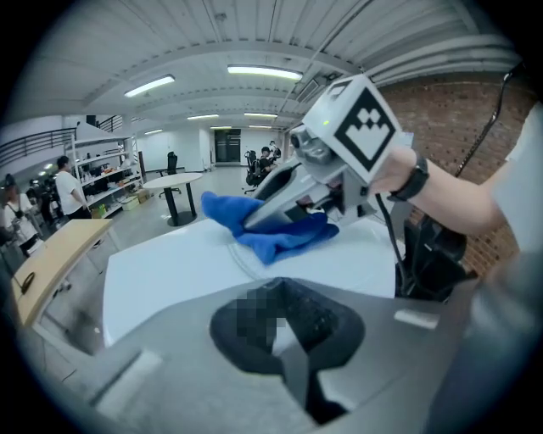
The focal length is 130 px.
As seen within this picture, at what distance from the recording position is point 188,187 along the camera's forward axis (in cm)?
189.0

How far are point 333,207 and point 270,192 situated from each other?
0.283 feet

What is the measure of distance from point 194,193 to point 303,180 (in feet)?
12.860

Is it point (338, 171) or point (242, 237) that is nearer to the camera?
point (338, 171)

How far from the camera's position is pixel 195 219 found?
6.852 feet

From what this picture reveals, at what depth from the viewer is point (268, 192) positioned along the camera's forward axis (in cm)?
17.7

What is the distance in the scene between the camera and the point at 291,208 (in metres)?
0.127

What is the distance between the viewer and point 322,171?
10.6 centimetres

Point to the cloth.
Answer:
(280,236)

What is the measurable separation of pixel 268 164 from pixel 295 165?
3395 millimetres

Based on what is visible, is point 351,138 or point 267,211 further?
point 267,211

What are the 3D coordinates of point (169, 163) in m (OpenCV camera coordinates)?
(-3.000, -1.454, 2.776)

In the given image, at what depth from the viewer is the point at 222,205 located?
13.5cm

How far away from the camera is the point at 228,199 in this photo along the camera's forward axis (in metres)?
0.139

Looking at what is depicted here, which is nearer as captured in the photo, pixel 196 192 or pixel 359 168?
pixel 359 168

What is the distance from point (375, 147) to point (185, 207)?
10.548ft

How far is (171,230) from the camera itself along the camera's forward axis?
5.770ft

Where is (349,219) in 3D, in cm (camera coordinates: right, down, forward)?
(9.2, 0.5, 15.0)
